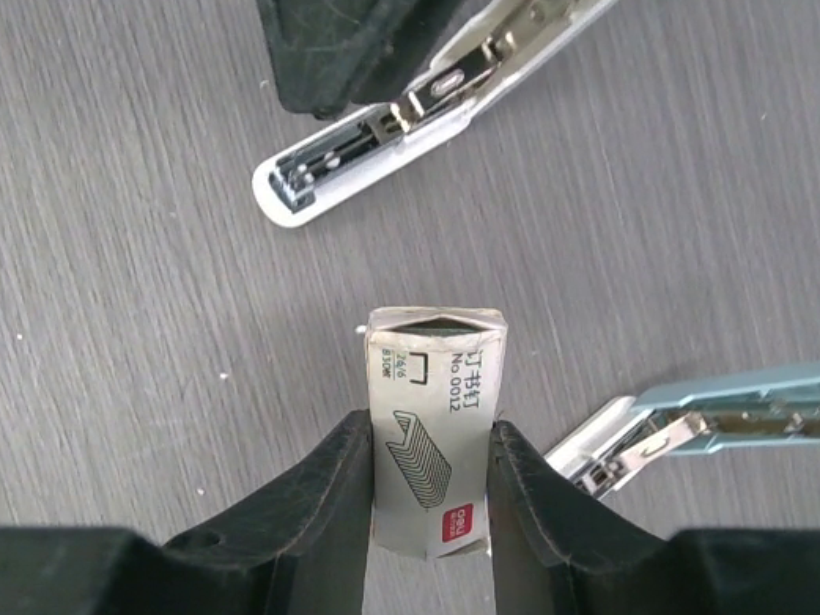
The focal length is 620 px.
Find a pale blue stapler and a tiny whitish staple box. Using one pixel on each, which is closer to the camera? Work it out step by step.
Pale blue stapler: at (819, 403), depth: about 22.1 cm
Tiny whitish staple box: at (433, 357), depth: about 12.5 cm
Compare the depths: 12.5 < 22.1
Closer: tiny whitish staple box
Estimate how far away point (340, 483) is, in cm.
9.9
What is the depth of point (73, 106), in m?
0.244
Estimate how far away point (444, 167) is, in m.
0.287
